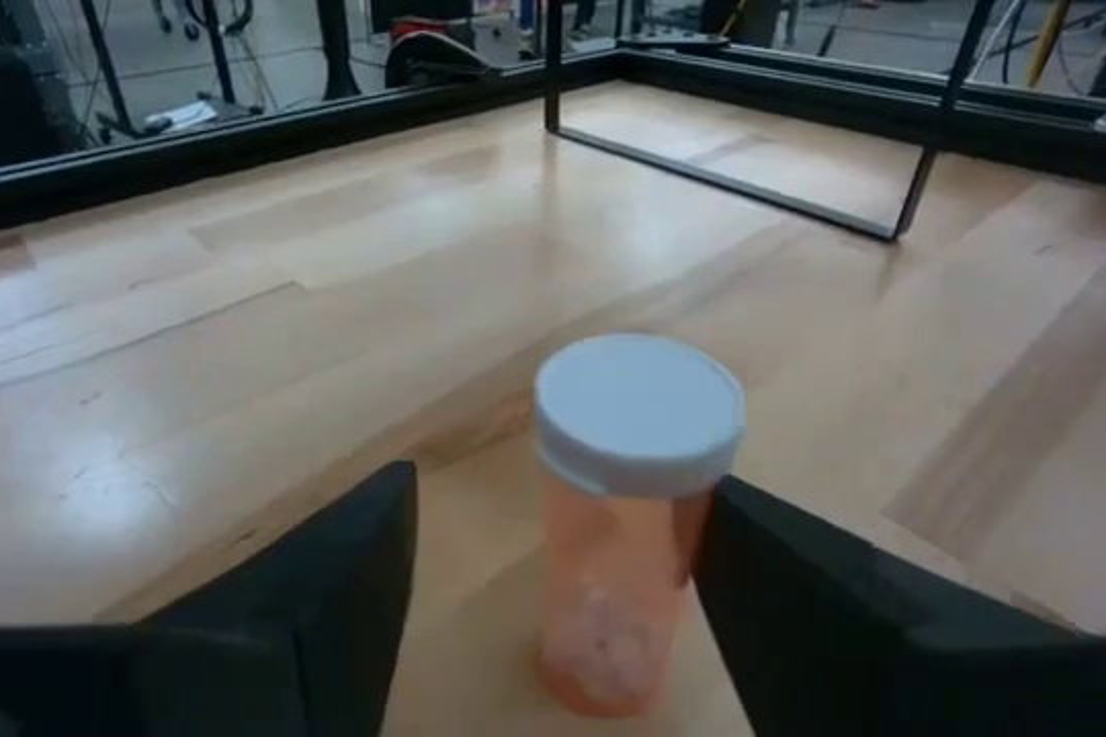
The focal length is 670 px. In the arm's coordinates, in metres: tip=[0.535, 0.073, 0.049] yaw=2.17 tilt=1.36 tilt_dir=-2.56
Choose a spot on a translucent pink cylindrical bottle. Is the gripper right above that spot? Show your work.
Translucent pink cylindrical bottle: at (637, 400)
Going straight down, the gripper lands at: (552, 490)
Offset right in the image ≈ 0.006 m
Offset up in the image ≈ -0.014 m (measured parallel to the ground, though from here the point appears above the landing spot)
Image right, in the arm's axes = (cos(yaw), sin(yaw)) = (cos(2.17), sin(2.17)) = (-0.564, 0.826)
Image up, in the arm's axes = (-sin(yaw), cos(yaw)) = (-0.826, -0.564)
Move = offset right · image right + offset up · image up = 0.006 · (-0.564, 0.826) + (-0.014) · (-0.826, -0.564) = (0.008, 0.013) m
Target = tip + move = (0.535, 0.073) + (0.008, 0.013) = (0.543, 0.086) m
Distance to move = √(0.008² + 0.013²) = 0.015 m
Lined up (within 0.02 m)? 0.015 < 0.02, so yes
